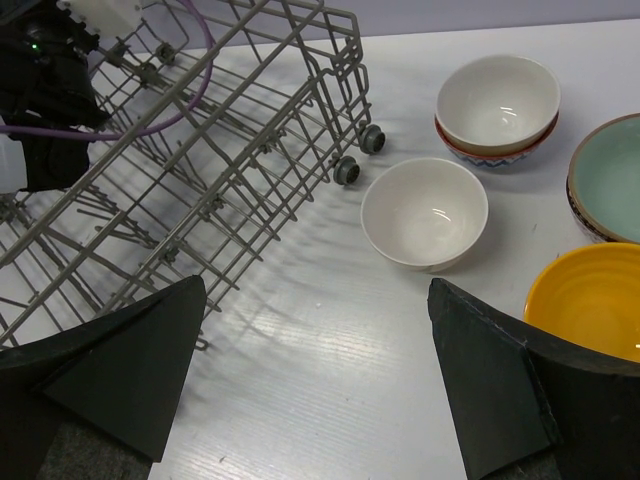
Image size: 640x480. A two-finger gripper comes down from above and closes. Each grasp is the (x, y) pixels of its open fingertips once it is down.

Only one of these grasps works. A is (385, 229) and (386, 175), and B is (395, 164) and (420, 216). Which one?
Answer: B

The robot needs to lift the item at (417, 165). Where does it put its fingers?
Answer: [[358, 259], [401, 241]]

